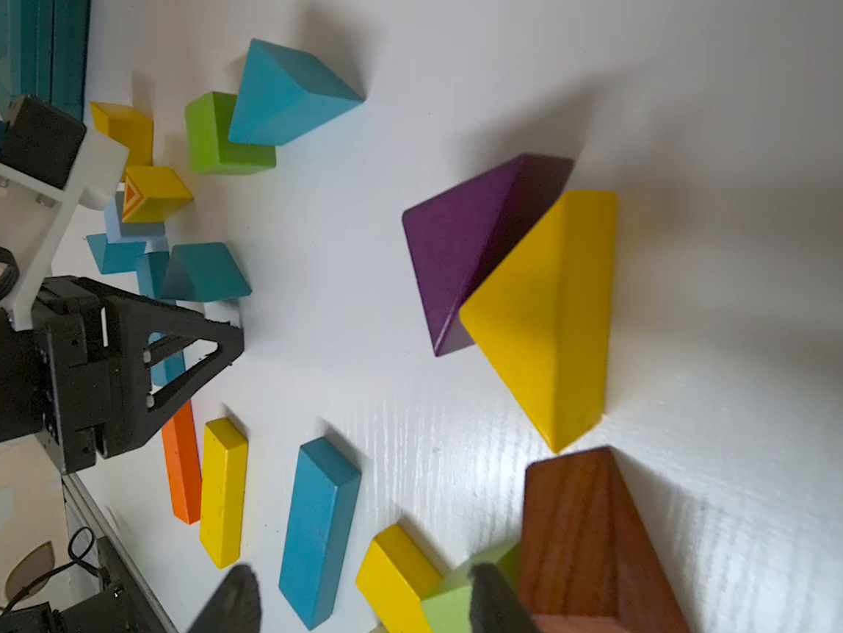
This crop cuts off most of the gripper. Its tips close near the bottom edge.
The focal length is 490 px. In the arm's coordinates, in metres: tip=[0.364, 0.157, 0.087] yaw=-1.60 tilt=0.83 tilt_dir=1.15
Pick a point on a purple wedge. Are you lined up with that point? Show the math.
Purple wedge: at (464, 242)
Where the gripper would land, going straight down: (538, 464)
Offset right in the picture: about -0.013 m
Offset up in the picture: about 0.062 m
Picture right, in the arm's axes = (cos(yaw), sin(yaw)) = (cos(-1.60), sin(-1.60)) = (-0.029, -1.000)
Picture up, in the arm's axes = (-sin(yaw), cos(yaw)) = (1.000, -0.029)
Move = offset right * picture right + offset up * picture up = -0.013 * (-0.029, -1.000) + 0.062 * (1.000, -0.029) = (0.062, 0.011) m
Target = tip + move = (0.364, 0.157) + (0.062, 0.011) = (0.426, 0.168) m
Length of the move = sqrt(0.062^2 + 0.011^2) = 0.063 m
Lined up (within 0.02 m)? 0.063 >= 0.02, so no
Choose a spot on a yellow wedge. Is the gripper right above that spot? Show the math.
Yellow wedge: at (548, 318)
Where the gripper would land, going straight down: (538, 464)
Offset right in the picture: about 0.011 m
Offset up in the picture: about 0.045 m
Picture right, in the arm's axes = (cos(yaw), sin(yaw)) = (cos(-1.60), sin(-1.60)) = (-0.029, -1.000)
Picture up, in the arm's axes = (-sin(yaw), cos(yaw)) = (1.000, -0.029)
Move = offset right * picture right + offset up * picture up = 0.011 * (-0.029, -1.000) + 0.045 * (1.000, -0.029) = (0.045, -0.012) m
Target = tip + move = (0.364, 0.157) + (0.045, -0.012) = (0.409, 0.145) m
Length of the move = sqrt(0.045^2 + (-0.012)^2) = 0.047 m
Lined up (within 0.02 m)? 0.047 >= 0.02, so no
